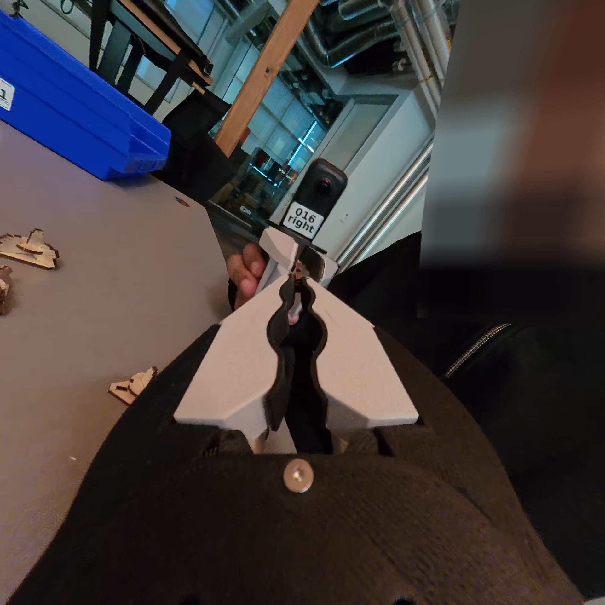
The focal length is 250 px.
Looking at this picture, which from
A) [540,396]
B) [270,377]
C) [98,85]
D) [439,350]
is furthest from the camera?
[98,85]

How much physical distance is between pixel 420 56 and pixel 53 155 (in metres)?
3.065

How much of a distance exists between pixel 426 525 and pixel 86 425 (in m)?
0.159

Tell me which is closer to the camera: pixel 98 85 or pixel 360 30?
pixel 98 85

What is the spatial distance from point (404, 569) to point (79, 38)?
6498 millimetres

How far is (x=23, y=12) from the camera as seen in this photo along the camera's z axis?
347.2 cm

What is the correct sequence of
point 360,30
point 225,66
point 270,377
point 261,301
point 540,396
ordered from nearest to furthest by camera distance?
point 270,377 < point 261,301 < point 540,396 < point 360,30 < point 225,66

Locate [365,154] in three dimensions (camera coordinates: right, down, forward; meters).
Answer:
(0.704, -1.669, 2.857)

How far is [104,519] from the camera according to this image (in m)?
0.047

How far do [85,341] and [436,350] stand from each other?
30.6cm

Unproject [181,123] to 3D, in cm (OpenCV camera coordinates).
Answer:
(-86.2, -127.7, 180.7)

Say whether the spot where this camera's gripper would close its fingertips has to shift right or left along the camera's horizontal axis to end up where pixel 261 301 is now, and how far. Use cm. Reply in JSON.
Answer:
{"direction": "left", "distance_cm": 1.8}

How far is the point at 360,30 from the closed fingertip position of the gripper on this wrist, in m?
4.065

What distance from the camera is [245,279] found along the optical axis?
0.725 ft

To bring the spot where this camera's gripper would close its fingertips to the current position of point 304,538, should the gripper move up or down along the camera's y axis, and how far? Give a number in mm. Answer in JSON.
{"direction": "down", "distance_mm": 54}

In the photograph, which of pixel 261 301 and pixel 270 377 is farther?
pixel 261 301

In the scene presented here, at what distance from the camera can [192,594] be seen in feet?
0.122

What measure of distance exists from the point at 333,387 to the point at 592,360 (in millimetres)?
277

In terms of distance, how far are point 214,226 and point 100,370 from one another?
135.38 inches

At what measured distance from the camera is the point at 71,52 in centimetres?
378.9

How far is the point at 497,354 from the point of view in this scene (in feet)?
0.802

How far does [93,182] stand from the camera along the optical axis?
0.349 metres

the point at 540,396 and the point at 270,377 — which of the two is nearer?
the point at 270,377

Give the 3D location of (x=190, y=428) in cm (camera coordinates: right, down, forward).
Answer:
(-2.7, 3.1, 6.2)

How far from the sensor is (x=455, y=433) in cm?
6.1

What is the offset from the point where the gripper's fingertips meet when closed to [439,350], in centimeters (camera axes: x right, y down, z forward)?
(14.6, 6.6, 11.9)

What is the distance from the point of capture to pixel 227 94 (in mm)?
4708
